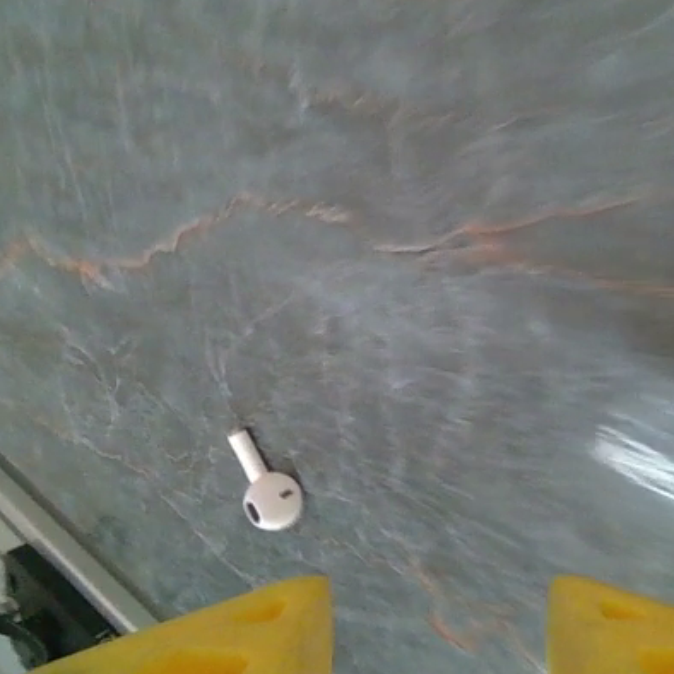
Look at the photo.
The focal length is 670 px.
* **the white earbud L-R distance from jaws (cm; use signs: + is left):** +5
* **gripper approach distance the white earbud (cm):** 8
